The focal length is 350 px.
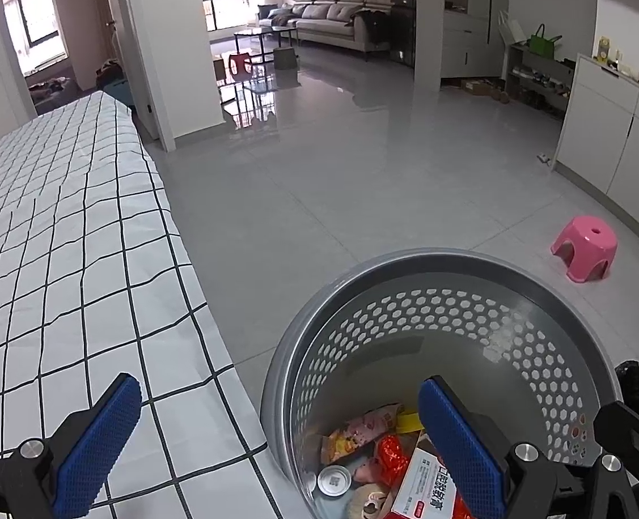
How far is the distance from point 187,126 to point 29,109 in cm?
110.2

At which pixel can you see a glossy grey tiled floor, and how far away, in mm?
(337,196), 1620 mm

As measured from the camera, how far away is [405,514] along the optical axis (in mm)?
196

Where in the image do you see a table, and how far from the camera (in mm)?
(14, 264), 241 mm

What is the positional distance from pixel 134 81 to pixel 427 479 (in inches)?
111.34

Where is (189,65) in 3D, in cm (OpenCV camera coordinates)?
(-76.6, -122.5, 181.3)

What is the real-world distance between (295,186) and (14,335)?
5.144ft

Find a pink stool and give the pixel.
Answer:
[585,248]

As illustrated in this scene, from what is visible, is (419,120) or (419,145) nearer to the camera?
(419,145)

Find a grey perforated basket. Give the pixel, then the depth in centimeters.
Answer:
[439,269], 27.8 centimeters

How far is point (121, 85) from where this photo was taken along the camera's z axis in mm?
2769

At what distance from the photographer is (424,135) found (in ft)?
7.083

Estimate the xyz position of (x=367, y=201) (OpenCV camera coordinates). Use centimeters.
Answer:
(22.1, -26.5, 158.2)

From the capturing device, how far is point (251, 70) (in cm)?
361.9

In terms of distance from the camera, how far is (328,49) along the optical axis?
4.460 metres

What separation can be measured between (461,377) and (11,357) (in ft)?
1.343

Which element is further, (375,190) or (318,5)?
(318,5)

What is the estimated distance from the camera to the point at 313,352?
236 millimetres

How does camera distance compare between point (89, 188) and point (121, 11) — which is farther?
point (121, 11)

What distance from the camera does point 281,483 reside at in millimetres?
131

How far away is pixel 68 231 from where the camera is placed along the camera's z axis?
270 mm
